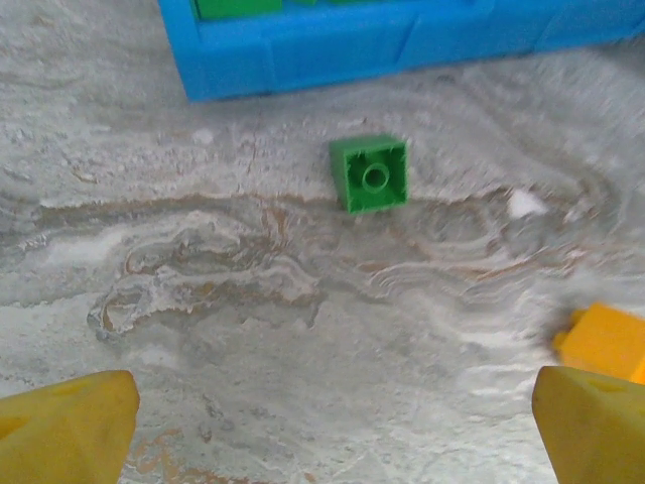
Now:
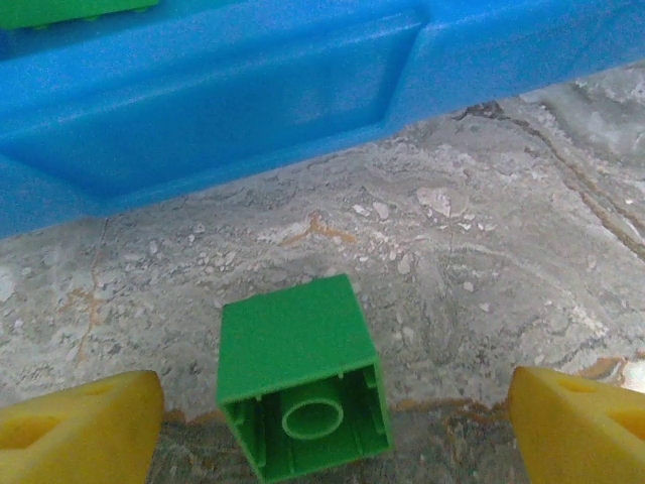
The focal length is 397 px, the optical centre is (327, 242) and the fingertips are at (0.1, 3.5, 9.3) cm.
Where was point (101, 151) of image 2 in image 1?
[292, 54]
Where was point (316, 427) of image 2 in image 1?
[376, 184]
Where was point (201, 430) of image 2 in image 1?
[311, 205]
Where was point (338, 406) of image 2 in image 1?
[386, 172]
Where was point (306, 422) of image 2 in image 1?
[371, 183]
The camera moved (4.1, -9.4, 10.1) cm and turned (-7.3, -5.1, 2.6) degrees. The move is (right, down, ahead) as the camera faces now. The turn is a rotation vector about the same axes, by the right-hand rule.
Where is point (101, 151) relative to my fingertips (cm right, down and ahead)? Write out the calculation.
Match in image 1: (292, 54)
Lens distortion: small
Corrected for the turn = (292, 54) rotated by (7.3, 5.1, -2.6) degrees = (316, -10)
Disparity in x = 316 - 101 = 215 px
Pixels from centre = 316 - 327 = -11 px
Depth = (focal length * move right - pixels from centre * move ahead) / disparity = (397 * 4.1 - (-11) * 10.1) / 215 = (1627.7 - (-111.1)) / 215 = 1738.8 / 215 = 8.1 cm
Right of the camera = (x - centre x) * depth / focal length = (101 - 327) * 8.1 / 397 = -4.6 cm
Down from the camera = (y - centre y) * depth / focal length = (151 - 242) * 8.1 / 397 = -1.9 cm
From the fingertips = (right, down, depth) - fingertips = (-4.6, -1.9, 8.1) - (0.1, 3.5, 9.3) = (-4.7, -5.4, -1.2) cm
Would closing now pinch that exact spot? no
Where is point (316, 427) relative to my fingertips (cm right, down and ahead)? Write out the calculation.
Match in image 1: (376, 184)
Lens distortion: small
Corrected for the turn = (376, 184) rotated by (7.3, 5.1, -2.6) degrees = (410, 127)
Disparity in y = 127 - 427 = -300 px
Pixels from centre = 127 - 242 = -115 px
Depth = (focal length * move down - pixels from centre * move ahead) / disparity = (397 * (-9.4) - (-115) * 10.1) / (-300) = (-3731.8 - (-1161.5)) / (-300) = -2570.3 / (-300) = 8.6 cm
Right of the camera = (x - centre x) * depth / focal length = (316 - 327) * 8.6 / 397 = -0.2 cm
Down from the camera = (y - centre y) * depth / focal length = (427 - 242) * 8.6 / 397 = 4.0 cm
From the fingertips = (right, down, depth) - fingertips = (-0.2, 4.0, 8.6) - (0.1, 3.5, 9.3) = (-0.3, 0.5, -0.7) cm
Would closing now pinch that exact spot? yes
